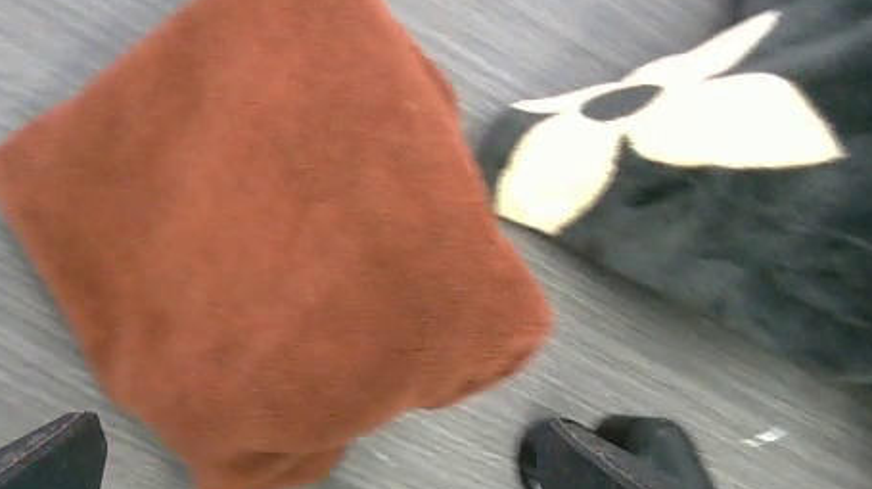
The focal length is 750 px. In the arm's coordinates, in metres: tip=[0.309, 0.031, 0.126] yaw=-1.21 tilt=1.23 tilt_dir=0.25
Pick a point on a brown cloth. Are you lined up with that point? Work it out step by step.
Brown cloth: pixel (250, 215)
Where the gripper would land, going straight down: (240, 487)
Offset right in the image ≈ -0.006 m
Offset up in the image ≈ 0.076 m
Image right, in the arm's axes = (cos(yaw), sin(yaw)) = (cos(-1.21), sin(-1.21)) = (0.353, -0.936)
Image up, in the arm's axes = (-sin(yaw), cos(yaw)) = (0.936, 0.353)
Move = offset right * image right + offset up * image up = -0.006 * (0.353, -0.936) + 0.076 * (0.936, 0.353) = (0.069, 0.032) m
Goal = tip + move = (0.309, 0.031) + (0.069, 0.032) = (0.378, 0.063) m
Distance to move = sqrt(0.069^2 + 0.032^2) = 0.076 m
Lined up (within 0.02 m)? 0.076 >= 0.02, so no
